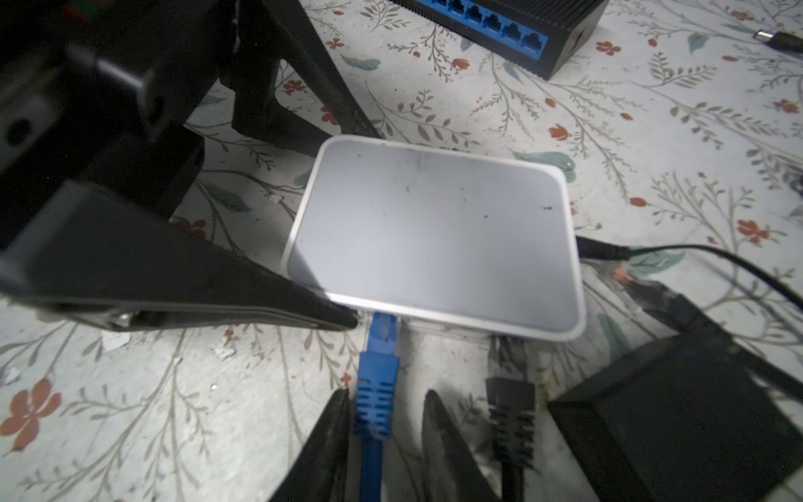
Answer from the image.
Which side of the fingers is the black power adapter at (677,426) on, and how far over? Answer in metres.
0.082 metres to the right.
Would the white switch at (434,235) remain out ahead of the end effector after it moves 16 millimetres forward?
Yes.
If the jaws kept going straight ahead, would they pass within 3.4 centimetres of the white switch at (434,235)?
No.
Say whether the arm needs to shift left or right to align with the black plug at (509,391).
Right.
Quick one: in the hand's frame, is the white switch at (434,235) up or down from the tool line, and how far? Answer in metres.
0.044 metres up.
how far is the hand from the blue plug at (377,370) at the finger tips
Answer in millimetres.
14 millimetres.
